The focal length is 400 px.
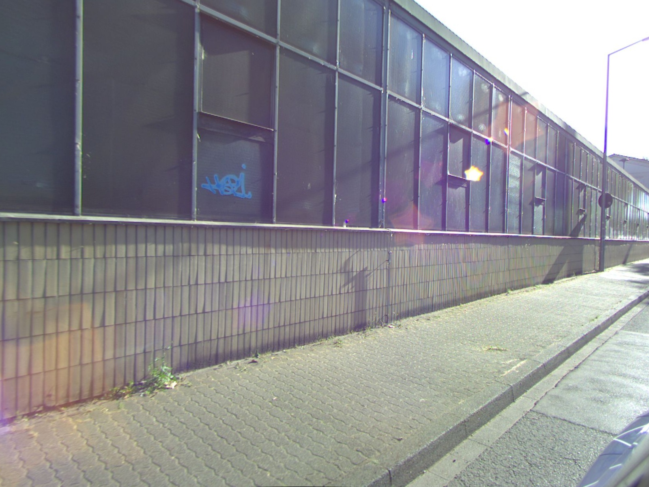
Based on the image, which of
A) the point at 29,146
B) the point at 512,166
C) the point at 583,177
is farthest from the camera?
the point at 583,177

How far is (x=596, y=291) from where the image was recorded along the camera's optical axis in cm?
1029

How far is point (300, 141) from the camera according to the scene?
15.3ft

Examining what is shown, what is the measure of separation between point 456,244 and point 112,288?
19.4ft

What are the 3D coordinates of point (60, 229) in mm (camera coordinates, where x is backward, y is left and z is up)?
(-2797, 1902, 99)

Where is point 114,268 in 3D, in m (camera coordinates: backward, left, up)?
(-3.09, 1.66, -0.19)

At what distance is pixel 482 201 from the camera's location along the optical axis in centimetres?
844

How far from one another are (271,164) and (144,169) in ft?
4.68

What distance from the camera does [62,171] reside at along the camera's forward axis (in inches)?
114

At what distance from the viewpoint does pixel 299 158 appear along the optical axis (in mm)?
4617

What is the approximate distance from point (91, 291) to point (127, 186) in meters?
0.86

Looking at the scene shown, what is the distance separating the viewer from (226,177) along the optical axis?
3.92 metres

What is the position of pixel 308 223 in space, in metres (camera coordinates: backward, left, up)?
(-4.63, 0.20, 0.22)

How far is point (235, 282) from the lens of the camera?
3922 mm

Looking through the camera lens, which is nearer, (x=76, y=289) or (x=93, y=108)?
(x=76, y=289)

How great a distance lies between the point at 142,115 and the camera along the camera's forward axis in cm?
331

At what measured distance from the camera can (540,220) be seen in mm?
11347

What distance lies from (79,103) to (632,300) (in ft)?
35.4

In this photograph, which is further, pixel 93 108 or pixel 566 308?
pixel 566 308

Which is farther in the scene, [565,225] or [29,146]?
[565,225]

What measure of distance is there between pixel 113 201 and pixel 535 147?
10.8 meters

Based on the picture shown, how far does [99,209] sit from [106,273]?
19.4 inches

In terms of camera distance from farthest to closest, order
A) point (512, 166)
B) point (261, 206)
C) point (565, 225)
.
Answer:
point (565, 225) > point (512, 166) > point (261, 206)
